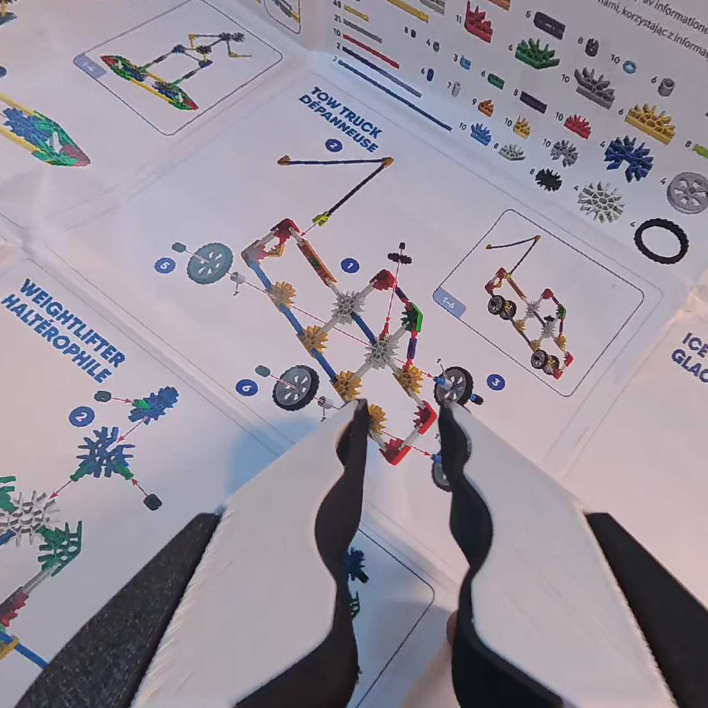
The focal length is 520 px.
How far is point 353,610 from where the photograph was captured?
13.9 cm

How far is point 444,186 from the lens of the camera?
0.228 m

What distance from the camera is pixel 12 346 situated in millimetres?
179

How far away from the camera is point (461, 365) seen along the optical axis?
18.7 cm

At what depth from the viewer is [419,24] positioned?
22.4cm

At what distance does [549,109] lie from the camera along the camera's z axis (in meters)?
0.209

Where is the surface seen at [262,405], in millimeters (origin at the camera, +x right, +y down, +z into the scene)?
(-28, 19, 174)

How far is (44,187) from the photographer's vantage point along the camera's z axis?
214mm

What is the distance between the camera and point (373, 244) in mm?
214

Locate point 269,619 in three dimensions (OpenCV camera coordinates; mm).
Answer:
(-12, 38, 70)

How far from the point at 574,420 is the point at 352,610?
101 millimetres

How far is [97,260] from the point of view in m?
0.199

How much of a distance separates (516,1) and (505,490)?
171 millimetres

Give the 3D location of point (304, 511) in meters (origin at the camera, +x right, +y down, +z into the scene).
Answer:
(-0.009, 0.029, 0.092)
